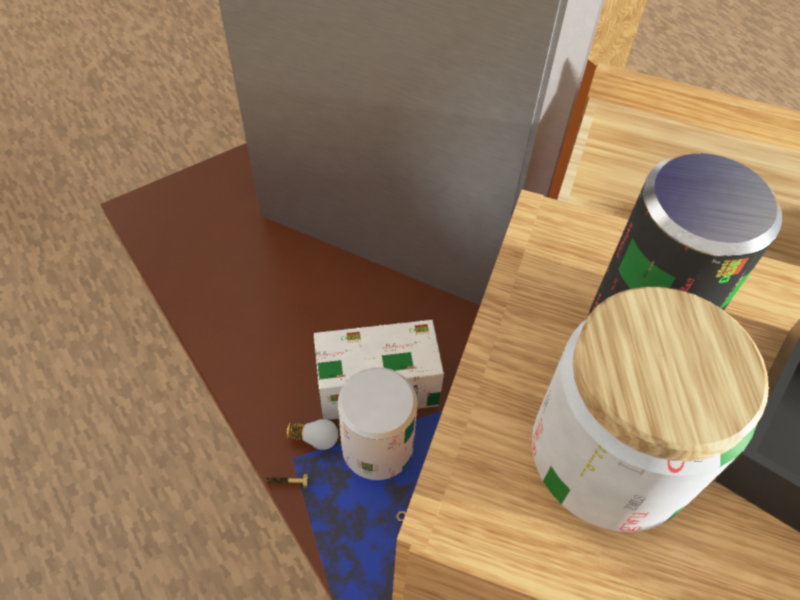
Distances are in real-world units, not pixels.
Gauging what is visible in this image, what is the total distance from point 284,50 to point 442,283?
32.3 cm

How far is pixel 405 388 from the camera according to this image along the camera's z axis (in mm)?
688

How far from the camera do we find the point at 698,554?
1.238ft

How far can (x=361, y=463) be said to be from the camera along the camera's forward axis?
0.72m

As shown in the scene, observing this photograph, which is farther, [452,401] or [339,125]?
[339,125]

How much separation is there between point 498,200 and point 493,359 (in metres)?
0.32

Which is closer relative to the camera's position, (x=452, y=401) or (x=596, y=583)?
(x=596, y=583)

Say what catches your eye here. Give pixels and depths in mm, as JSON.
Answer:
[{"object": "bolt", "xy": [290, 480], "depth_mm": 738}, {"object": "jar", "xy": [647, 407], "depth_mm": 308}]

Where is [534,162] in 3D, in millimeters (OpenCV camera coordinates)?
(129, -132, 706)

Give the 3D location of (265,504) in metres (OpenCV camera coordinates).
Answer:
(-0.307, 0.466, 1.673)

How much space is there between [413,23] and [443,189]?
0.606ft

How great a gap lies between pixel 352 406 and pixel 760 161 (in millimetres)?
416

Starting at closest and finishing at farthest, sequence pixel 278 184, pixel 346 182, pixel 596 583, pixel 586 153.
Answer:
pixel 596 583 < pixel 586 153 < pixel 346 182 < pixel 278 184

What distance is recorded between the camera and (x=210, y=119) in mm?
2384

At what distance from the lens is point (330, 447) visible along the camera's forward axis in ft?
2.49

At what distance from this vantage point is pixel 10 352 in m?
1.88

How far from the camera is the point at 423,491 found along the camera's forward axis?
392 millimetres

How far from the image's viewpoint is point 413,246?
848 millimetres
